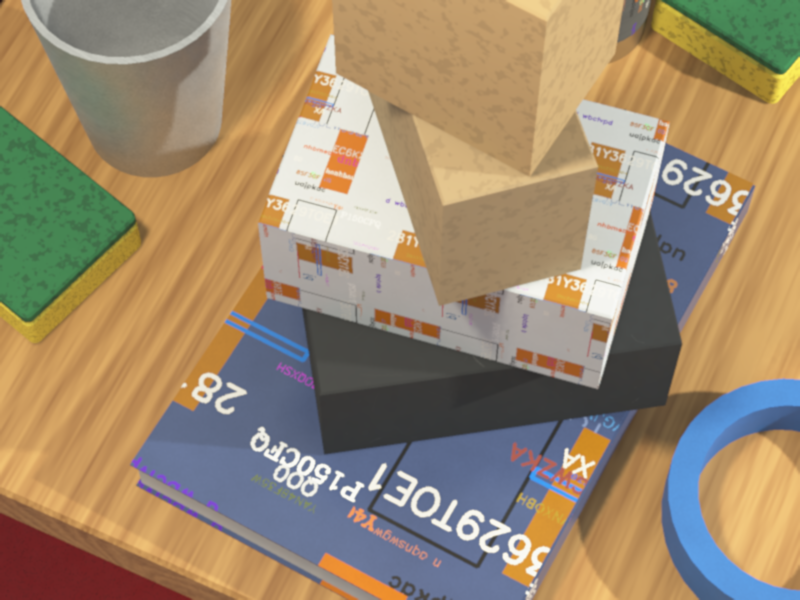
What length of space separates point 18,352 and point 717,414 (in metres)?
0.283

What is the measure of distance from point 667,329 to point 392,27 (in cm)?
20.1

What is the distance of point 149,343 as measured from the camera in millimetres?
864

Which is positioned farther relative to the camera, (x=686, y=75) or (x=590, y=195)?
(x=686, y=75)

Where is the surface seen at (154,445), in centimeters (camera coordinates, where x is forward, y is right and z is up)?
(81.9, -9.5, -5.6)

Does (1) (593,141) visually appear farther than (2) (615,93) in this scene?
No

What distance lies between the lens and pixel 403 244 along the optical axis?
728 mm

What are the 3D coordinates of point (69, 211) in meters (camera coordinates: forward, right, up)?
(0.862, -0.135, 0.036)

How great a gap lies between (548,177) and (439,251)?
0.048 m

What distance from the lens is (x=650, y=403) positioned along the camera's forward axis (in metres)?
0.822

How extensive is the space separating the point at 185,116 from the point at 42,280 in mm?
88

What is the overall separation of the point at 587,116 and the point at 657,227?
124 millimetres

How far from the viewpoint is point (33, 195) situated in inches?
34.07

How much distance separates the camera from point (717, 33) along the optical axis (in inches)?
35.45

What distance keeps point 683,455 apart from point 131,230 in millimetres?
242

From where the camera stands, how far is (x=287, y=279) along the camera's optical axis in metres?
0.764

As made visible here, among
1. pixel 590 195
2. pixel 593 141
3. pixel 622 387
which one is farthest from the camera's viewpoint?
pixel 622 387

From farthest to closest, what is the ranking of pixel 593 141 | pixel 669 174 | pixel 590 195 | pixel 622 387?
pixel 669 174 > pixel 622 387 > pixel 593 141 > pixel 590 195

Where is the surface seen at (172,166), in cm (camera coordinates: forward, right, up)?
(89.2, -9.6, 5.6)

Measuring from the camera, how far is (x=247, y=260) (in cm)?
88.1

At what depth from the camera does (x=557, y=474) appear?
2.670 feet

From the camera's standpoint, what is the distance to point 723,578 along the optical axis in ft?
2.601

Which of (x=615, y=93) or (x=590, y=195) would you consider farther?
(x=615, y=93)
